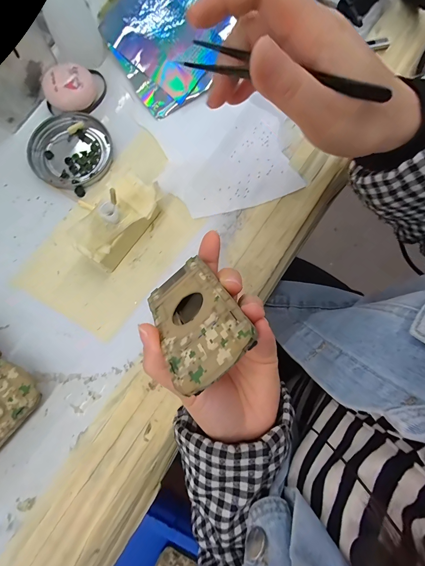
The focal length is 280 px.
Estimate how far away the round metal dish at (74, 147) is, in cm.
27.3
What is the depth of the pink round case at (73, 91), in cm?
27.5
